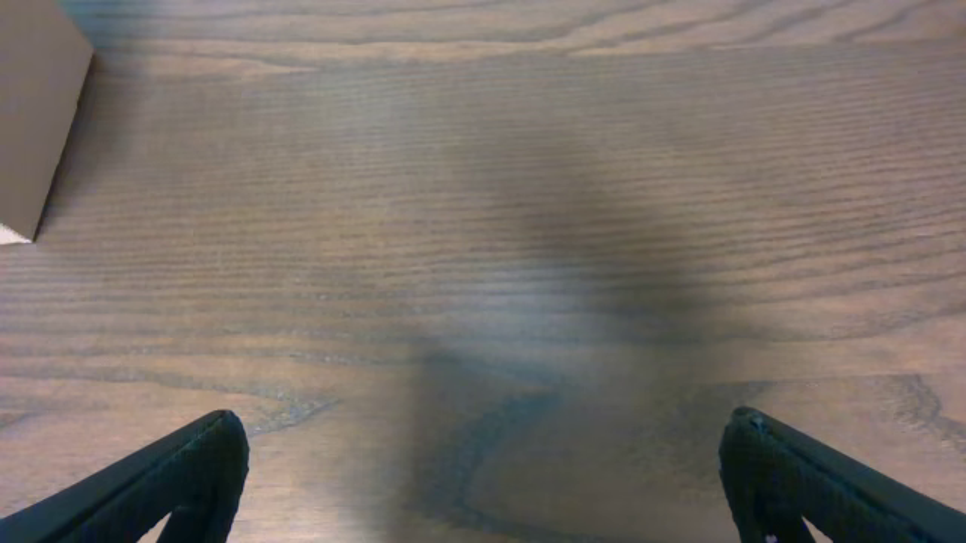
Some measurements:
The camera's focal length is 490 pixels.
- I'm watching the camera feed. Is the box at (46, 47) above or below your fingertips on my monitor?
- above
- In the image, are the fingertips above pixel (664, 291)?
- no
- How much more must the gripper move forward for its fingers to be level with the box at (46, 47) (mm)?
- approx. 196 millimeters
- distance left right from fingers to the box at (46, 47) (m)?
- 0.220 meters to the left
